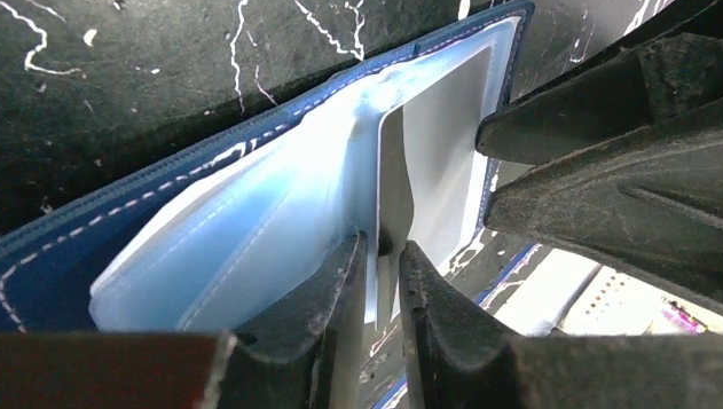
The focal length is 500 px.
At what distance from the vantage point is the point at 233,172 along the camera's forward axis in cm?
10.0

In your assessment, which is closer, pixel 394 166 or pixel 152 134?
pixel 152 134

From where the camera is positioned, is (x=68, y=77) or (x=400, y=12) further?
(x=400, y=12)

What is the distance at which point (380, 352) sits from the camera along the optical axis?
0.788 ft

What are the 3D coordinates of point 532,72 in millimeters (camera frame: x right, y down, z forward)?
(68, -52, 190)

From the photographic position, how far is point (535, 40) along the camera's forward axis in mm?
177

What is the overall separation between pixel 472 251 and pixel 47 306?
205mm

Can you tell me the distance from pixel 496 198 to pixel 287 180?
0.056 meters

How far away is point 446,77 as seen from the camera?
137 mm

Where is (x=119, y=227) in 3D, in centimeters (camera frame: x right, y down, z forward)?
(-4.2, 0.4, 8.8)

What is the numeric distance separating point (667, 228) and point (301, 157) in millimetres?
96

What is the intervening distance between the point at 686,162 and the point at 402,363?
0.661 feet

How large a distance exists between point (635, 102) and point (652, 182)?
4.2cm

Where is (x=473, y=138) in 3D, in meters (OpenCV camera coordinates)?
(0.038, -0.023, 0.166)

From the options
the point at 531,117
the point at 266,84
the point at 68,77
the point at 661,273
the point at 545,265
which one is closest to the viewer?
the point at 68,77

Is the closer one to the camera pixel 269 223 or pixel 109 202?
pixel 109 202

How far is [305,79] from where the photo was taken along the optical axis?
4.21 inches

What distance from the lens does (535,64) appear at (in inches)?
7.42

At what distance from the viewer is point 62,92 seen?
74 millimetres

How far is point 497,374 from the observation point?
3.8 cm

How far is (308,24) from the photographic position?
0.324ft

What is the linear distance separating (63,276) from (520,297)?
38.5 cm

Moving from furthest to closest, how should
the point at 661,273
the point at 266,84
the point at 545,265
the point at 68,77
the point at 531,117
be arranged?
1. the point at 545,265
2. the point at 531,117
3. the point at 661,273
4. the point at 266,84
5. the point at 68,77
